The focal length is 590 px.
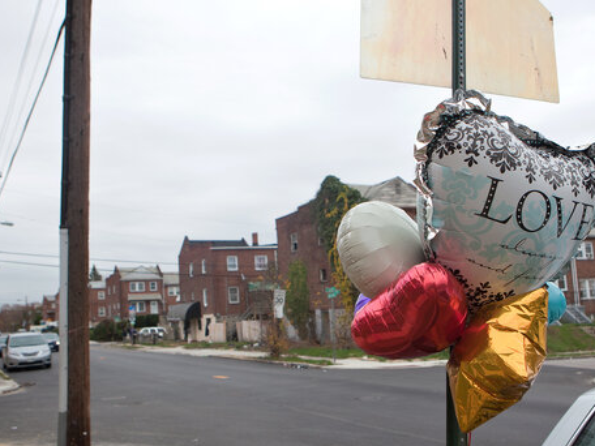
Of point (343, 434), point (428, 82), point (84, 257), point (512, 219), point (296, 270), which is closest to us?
point (512, 219)

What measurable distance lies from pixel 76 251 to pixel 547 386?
11125 millimetres

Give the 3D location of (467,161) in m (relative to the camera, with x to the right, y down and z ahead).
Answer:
(0.56, -0.20, 1.92)

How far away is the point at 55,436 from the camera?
9.44 metres

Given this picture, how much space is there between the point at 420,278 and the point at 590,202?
72 cm

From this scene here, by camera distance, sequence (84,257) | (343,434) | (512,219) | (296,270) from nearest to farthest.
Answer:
(512,219) → (84,257) → (343,434) → (296,270)

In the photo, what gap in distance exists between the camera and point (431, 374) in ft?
54.9

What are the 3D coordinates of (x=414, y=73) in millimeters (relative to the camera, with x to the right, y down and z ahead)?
(480, -613, 2391)

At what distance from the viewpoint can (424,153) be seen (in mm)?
1983

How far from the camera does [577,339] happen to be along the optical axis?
2580cm

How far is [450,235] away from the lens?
1987 mm

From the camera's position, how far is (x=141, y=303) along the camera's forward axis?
2987 inches

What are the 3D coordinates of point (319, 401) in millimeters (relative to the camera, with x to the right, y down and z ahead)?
(453, 3694, 12196)

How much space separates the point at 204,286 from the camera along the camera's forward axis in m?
50.3

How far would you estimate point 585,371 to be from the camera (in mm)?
16676

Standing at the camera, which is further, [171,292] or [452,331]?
[171,292]

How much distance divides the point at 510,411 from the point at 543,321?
875 centimetres

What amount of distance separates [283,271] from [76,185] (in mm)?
30688

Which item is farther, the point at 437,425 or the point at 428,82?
the point at 437,425

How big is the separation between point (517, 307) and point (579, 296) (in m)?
38.4

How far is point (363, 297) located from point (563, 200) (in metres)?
0.92

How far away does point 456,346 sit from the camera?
2162 millimetres

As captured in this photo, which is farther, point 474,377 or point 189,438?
point 189,438
